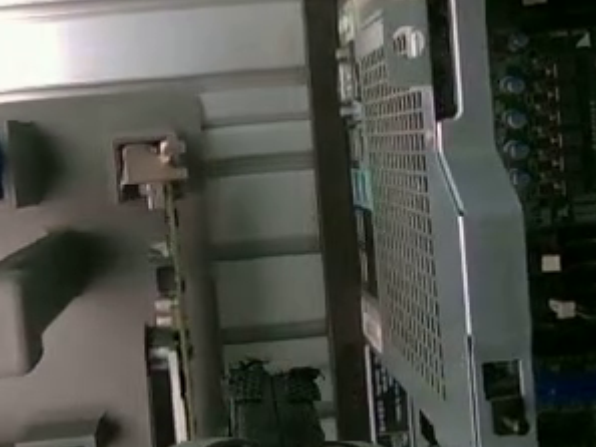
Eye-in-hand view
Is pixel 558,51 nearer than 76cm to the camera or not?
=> Yes
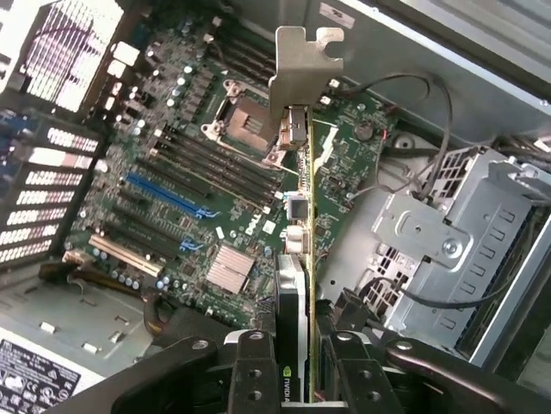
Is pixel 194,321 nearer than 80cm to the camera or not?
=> Yes
